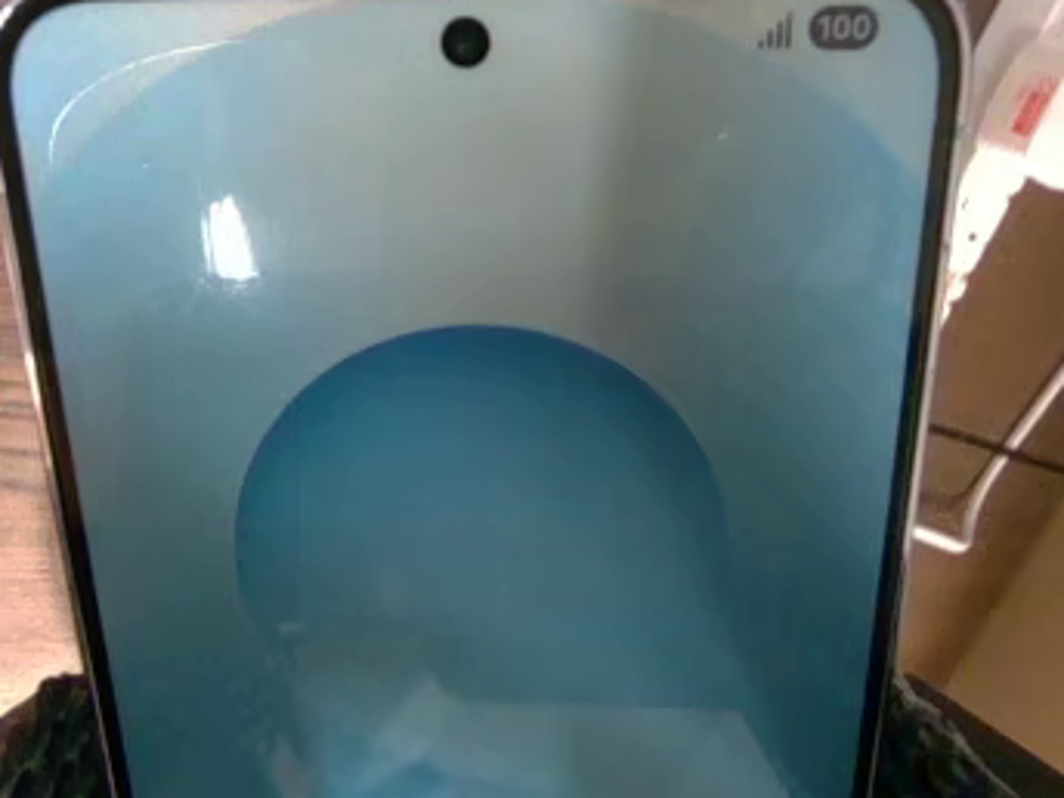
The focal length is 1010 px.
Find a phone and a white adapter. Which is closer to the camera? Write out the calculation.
Phone: pixel (477, 221), depth ≈ 7.6 cm
White adapter: pixel (1046, 100), depth ≈ 39.5 cm
Depths: 7.6 < 39.5
Answer: phone
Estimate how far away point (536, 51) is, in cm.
7.2
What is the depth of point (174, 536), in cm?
8.4
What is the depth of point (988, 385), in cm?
60.3
